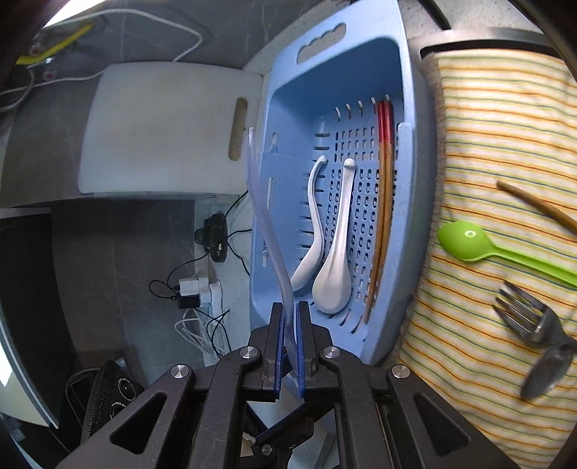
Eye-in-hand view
distance between the point at (310, 115) and the basket at (408, 202): 198 millimeters
viewer distance to the basket at (408, 202): 98 millimeters
depth at the green spoon at (465, 241): 110 millimeters
the point at (387, 150) depth: 175 millimeters
depth of the point at (290, 143): 240 millimeters
the green spoon at (465, 241) / the point at (387, 150) distance: 110 millimeters
straight-line distance the point at (234, 253) to the point at (290, 143): 326 millimeters
closest to lens, the point at (322, 97) or the point at (189, 373): The point at (189, 373)
